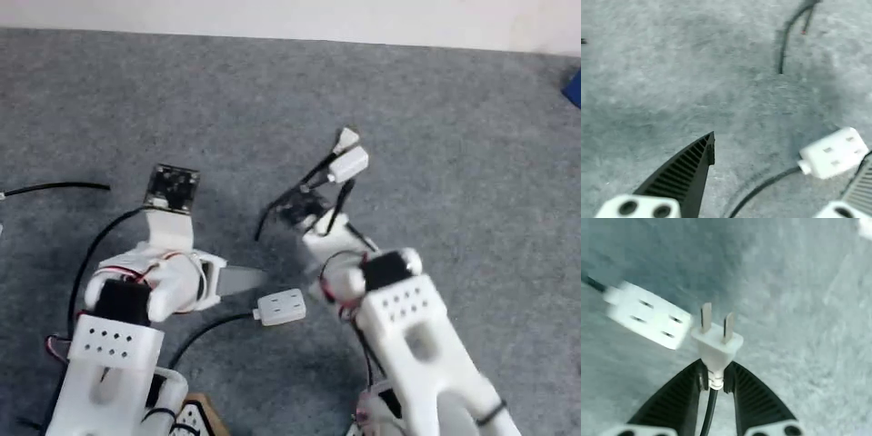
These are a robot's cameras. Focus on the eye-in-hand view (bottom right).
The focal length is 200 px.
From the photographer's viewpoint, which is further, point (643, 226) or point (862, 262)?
point (862, 262)

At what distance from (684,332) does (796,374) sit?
0.108 m

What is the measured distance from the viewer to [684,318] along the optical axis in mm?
149

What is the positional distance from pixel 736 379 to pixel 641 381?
0.099m

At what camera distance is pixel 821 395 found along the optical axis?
195 millimetres

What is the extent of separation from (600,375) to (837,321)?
20.6 cm

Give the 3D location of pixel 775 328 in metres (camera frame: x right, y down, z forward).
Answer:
(0.037, 0.001, 0.177)

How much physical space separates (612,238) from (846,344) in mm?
212

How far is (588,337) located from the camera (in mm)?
161

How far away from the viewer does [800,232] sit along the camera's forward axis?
16.3 cm

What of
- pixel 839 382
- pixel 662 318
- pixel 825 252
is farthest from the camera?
pixel 839 382

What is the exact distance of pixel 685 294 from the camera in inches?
6.44

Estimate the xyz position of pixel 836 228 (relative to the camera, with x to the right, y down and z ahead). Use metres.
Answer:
(0.085, -0.080, 0.167)

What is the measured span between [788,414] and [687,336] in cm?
10.8

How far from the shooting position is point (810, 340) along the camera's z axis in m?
0.184

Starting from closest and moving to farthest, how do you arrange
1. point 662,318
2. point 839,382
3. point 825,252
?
point 662,318
point 825,252
point 839,382

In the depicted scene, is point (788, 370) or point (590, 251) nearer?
point (590, 251)

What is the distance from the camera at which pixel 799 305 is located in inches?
6.93

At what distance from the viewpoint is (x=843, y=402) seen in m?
0.200

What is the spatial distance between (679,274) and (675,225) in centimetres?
3.5

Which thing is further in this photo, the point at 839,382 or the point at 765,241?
the point at 839,382

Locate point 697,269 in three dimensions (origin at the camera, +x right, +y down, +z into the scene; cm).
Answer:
(-2.7, -4.5, 16.0)

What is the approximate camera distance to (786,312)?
0.576 feet
